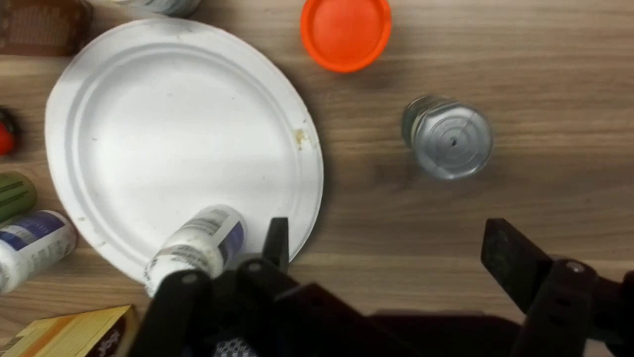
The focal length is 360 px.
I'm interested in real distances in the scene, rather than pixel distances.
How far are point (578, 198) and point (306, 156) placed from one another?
0.205 meters

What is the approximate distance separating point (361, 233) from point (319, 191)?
0.183ft

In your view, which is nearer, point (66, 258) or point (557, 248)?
point (557, 248)

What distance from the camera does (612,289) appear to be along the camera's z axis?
0.368ft

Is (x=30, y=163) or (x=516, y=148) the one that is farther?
(x=30, y=163)

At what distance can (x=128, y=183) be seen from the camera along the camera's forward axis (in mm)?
307

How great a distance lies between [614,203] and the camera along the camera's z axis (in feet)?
0.883

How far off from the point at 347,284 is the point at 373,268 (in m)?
0.027

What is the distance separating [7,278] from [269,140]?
21.6cm

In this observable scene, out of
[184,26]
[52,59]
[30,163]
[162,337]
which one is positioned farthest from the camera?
[30,163]

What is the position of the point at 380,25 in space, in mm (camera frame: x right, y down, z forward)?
(34, -86, 203)

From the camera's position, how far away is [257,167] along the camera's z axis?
0.290 m

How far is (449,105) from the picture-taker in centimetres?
20.2

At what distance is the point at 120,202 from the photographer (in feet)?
1.026

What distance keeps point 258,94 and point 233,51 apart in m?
0.034

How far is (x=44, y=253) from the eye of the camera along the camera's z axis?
0.295 metres

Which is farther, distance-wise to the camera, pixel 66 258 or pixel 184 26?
pixel 66 258

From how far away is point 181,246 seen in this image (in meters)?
0.241

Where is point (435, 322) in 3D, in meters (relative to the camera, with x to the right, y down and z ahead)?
(0.030, 0.036, 0.094)

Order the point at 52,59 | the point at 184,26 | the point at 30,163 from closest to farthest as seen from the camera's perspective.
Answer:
the point at 184,26 → the point at 52,59 → the point at 30,163

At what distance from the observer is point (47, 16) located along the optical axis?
0.233 metres

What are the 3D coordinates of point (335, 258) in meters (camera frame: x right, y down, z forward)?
(0.014, 0.066, 0.309)

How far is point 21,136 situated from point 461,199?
36.6cm
